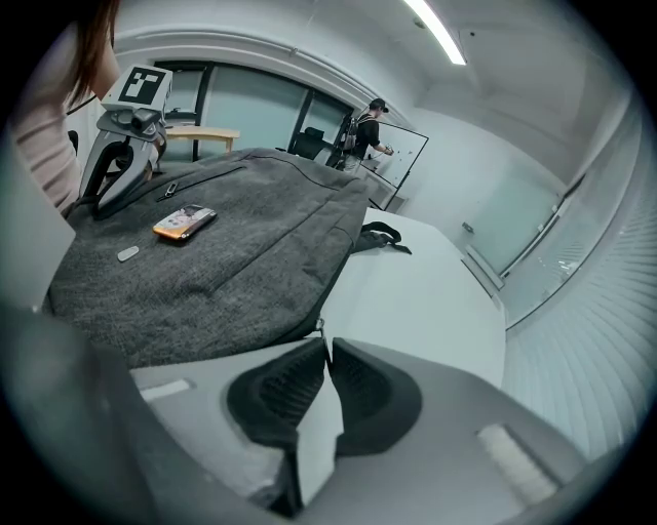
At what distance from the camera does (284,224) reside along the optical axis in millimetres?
194

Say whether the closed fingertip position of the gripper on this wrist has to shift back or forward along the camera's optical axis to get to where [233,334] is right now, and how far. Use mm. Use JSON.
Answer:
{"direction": "back", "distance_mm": 29}

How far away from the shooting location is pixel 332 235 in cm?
18.0

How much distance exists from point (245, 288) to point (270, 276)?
0.02 meters

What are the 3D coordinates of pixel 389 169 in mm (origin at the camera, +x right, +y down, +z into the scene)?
(1022, -1542, 2288)

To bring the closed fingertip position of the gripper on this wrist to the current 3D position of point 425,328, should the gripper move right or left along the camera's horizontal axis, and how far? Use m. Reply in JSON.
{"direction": "right", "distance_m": 0.169}

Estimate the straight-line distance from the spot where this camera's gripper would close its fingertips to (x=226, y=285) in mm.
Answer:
81

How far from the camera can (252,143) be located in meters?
2.09

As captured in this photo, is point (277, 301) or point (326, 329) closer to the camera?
point (277, 301)

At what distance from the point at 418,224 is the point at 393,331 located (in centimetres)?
64.7

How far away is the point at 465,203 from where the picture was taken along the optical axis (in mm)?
1865

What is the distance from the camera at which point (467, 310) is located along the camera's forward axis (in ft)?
1.07

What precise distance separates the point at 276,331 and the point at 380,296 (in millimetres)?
188

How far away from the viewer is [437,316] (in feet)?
0.85

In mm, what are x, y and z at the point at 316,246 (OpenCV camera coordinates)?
(-13, -16, 164)

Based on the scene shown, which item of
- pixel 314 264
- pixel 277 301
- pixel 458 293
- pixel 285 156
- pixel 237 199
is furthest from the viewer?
pixel 458 293

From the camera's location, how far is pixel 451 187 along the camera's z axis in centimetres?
201.2

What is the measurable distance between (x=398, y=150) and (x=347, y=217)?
2.80 metres

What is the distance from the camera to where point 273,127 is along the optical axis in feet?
6.86

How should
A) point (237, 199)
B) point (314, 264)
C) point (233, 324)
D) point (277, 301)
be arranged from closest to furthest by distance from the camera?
1. point (233, 324)
2. point (277, 301)
3. point (314, 264)
4. point (237, 199)

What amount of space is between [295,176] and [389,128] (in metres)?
3.10

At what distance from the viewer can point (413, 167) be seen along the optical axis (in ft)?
8.26

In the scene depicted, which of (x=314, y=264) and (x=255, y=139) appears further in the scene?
(x=255, y=139)

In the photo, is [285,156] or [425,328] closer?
[425,328]

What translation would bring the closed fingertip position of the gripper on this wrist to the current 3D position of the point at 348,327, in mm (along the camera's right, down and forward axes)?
(31, 28, 72)

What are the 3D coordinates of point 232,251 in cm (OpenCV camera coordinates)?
(-9.4, -0.9, 13.8)

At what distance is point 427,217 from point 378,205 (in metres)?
0.94
